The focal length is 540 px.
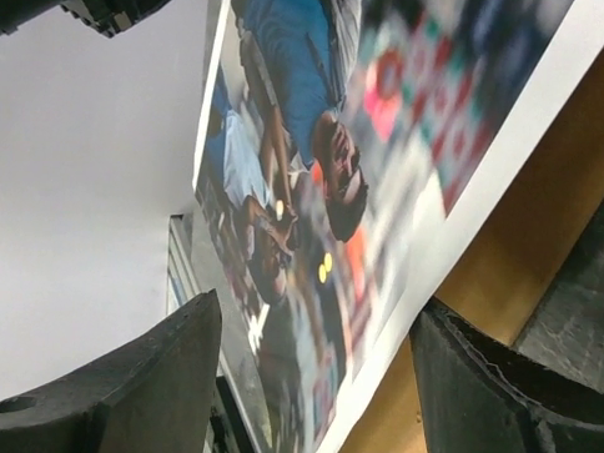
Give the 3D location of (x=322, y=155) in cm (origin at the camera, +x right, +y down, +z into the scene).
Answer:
(0.9, -3.2, 24.2)

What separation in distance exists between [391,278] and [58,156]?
0.425m

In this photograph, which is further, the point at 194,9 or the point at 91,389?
the point at 194,9

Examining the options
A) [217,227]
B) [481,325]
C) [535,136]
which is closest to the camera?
[535,136]

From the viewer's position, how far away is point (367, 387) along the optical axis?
8.37 inches

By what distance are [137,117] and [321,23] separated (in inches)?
13.22

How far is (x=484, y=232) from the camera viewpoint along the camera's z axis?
0.157m

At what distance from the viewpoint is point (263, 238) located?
32.0 centimetres

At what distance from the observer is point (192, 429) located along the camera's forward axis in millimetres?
115

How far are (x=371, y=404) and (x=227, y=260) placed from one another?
0.638ft

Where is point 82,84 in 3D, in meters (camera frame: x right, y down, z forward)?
(-0.195, -0.126, 0.489)

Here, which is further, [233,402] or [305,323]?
[233,402]

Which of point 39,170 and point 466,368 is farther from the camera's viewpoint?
point 39,170

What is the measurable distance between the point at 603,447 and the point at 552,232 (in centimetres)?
9.7

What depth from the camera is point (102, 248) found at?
1.956ft

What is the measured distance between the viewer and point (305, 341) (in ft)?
0.901

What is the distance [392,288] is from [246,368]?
221 mm

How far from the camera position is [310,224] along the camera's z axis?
258 mm

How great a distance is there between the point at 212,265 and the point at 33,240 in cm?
22.9

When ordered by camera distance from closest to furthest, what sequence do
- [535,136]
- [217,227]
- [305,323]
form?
[535,136] → [305,323] → [217,227]

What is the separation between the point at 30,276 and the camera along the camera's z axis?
1.904 ft

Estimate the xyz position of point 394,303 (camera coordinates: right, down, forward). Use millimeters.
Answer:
(33, 28, 192)

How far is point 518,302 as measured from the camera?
14.7 centimetres
